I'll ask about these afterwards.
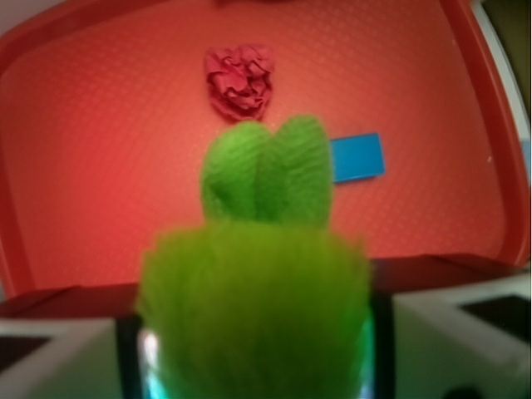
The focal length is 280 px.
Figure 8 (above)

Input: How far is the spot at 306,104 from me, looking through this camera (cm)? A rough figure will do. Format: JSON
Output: {"value_cm": 20}
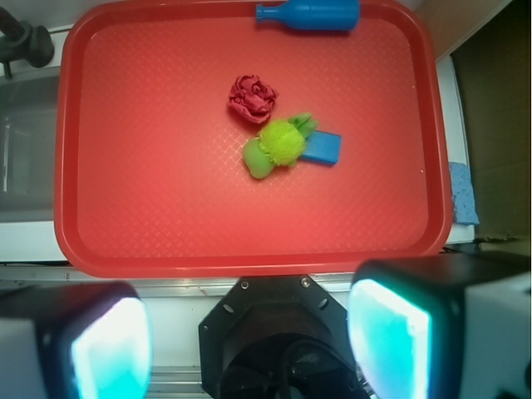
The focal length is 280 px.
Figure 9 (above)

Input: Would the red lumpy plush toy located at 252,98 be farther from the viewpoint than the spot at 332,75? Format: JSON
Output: {"value": false}
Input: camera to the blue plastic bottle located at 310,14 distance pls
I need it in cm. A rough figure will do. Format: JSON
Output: {"value_cm": 28}
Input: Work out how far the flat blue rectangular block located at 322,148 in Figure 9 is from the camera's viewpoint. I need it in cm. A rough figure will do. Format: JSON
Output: {"value_cm": 28}
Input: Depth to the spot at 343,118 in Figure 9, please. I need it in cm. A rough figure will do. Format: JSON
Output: {"value_cm": 30}
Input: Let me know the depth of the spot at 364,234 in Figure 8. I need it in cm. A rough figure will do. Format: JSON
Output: {"value_cm": 20}
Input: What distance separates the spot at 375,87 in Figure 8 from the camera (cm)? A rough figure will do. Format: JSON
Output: {"value_cm": 20}
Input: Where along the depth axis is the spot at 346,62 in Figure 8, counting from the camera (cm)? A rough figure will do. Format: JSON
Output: {"value_cm": 20}
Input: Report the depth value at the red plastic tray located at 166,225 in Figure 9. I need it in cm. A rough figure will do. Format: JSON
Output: {"value_cm": 29}
